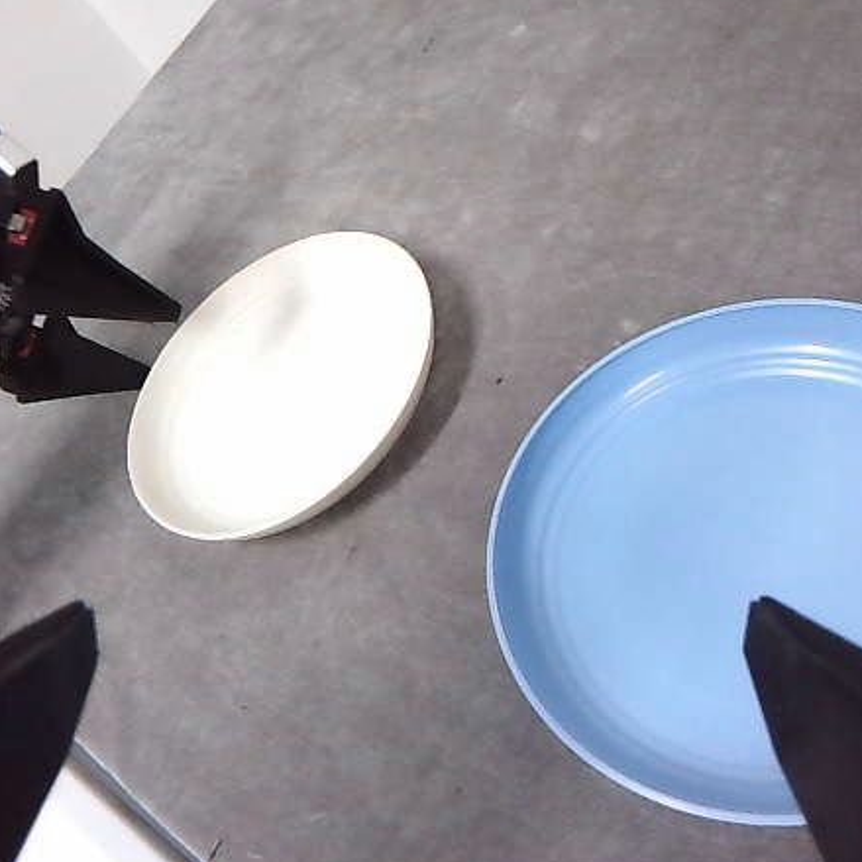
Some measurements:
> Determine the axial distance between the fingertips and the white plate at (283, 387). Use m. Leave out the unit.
0.378
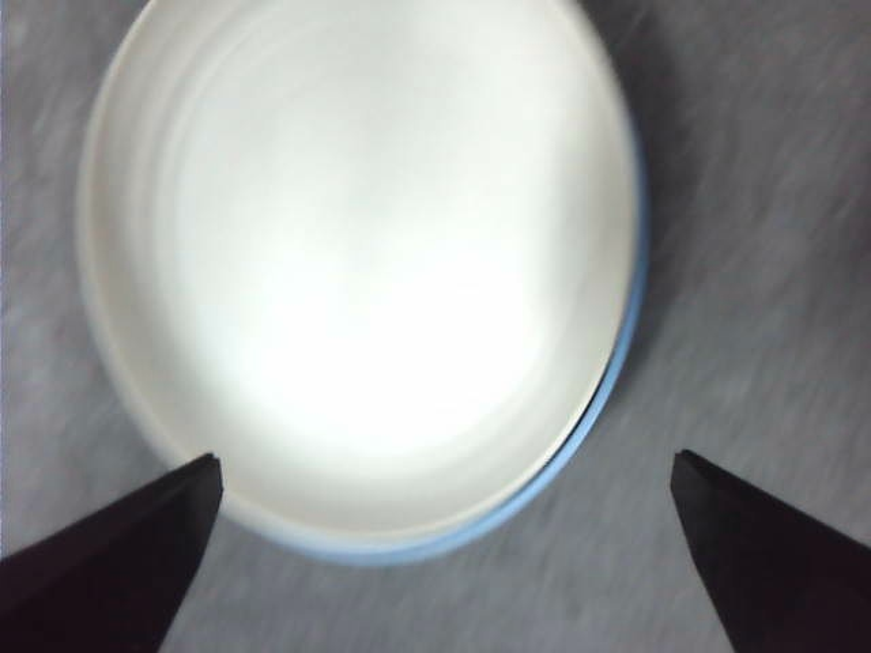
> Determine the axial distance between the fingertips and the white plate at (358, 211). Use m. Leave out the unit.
0.130
